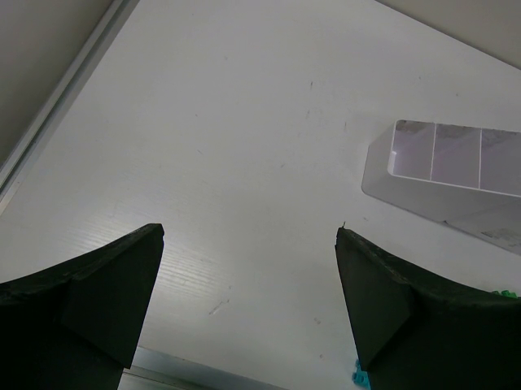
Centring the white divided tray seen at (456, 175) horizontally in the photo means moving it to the left.
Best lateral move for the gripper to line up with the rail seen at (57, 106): left.
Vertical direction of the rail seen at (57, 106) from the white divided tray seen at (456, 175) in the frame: up
